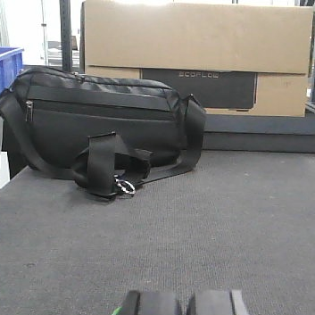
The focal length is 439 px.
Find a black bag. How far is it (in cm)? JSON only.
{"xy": [102, 121], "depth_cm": 73.8}
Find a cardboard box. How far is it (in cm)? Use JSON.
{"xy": [195, 40], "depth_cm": 86.1}
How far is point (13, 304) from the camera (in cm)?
38.7
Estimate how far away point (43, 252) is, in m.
0.477
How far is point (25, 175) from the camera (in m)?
0.737
